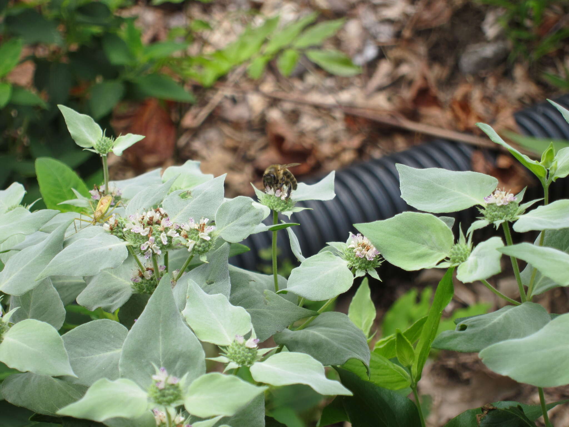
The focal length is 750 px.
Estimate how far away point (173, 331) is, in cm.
26.6
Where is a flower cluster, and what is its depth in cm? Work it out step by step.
Pixel: (147, 231)
Opposite edges: (103, 225), (179, 235)
Apparent size = sqrt((179 - 103)^2 + (235 - 225)^2) = 77 px
Actual size: about 3.0 cm
Distance from the camera = focal length * actual size / apparent size = 750 * 3.0 / 77 = 29.2 cm
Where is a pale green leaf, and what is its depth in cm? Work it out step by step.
Pixel: (494, 327)
Opposite edges: (432, 345), (546, 312)
Apparent size = sqrt((546 - 432)^2 + (345 - 312)^2) = 119 px
Actual size: about 4.4 cm
Distance from the camera = focal length * actual size / apparent size = 750 * 4.4 / 119 = 27.7 cm
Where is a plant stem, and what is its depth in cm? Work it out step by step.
Pixel: (275, 251)
Opposite edges: (274, 210), (275, 292)
Apparent size = sqrt((275 - 274)^2 + (292 - 210)^2) = 82 px
Actual size: about 3.7 cm
Distance from the camera = focal length * actual size / apparent size = 750 * 3.7 / 82 = 33.8 cm
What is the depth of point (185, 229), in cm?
29.6
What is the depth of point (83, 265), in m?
0.275
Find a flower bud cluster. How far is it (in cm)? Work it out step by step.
Pixel: (361, 253)
Opposite edges: (348, 239), (375, 267)
Apparent size = sqrt((375 - 348)^2 + (267 - 239)^2) = 39 px
Actual size: about 1.6 cm
Distance from the camera = focal length * actual size / apparent size = 750 * 1.6 / 39 = 30.8 cm
